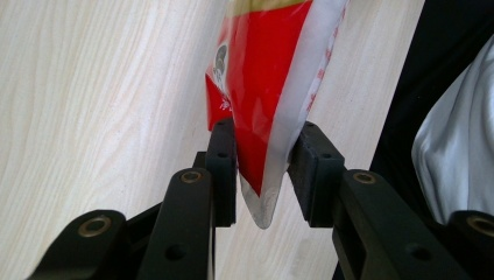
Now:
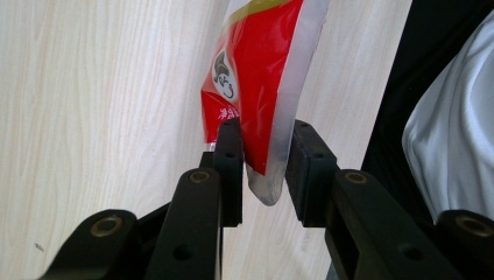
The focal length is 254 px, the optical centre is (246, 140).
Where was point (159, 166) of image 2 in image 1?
[122, 152]
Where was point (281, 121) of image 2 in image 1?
moved
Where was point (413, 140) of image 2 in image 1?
[425, 151]
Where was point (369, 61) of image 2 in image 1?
[382, 51]
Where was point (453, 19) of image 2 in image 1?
[466, 28]
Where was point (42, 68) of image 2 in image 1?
out of view
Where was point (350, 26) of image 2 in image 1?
[361, 11]
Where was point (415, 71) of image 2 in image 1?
[425, 79]
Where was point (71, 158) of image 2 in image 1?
[13, 132]
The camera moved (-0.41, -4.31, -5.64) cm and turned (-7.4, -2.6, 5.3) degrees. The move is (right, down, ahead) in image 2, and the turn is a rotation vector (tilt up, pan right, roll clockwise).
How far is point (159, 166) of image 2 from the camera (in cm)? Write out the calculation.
Same point in image 1: (122, 152)
Lens distortion: small
With the camera's turn undone = (122, 152) rotated by (7.4, 2.6, -5.3) degrees = (136, 130)
Shift in y = 130 − 166 = -36 px
Pixels from centre = 130 − 140 = -10 px
Depth = (focal length × move down − pixels from centre × move ahead) ÷ shift = (254 × (-4.31) − (-10) × (-5.64)) ÷ (-36) = (-1094.74 − 56.4) ÷ (-36) = -1151.14 ÷ (-36) = 32.0 cm
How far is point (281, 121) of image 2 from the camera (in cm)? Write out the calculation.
Same point in image 1: it moved, so can't triangulate
Depth by eye ≈ 8.3 cm
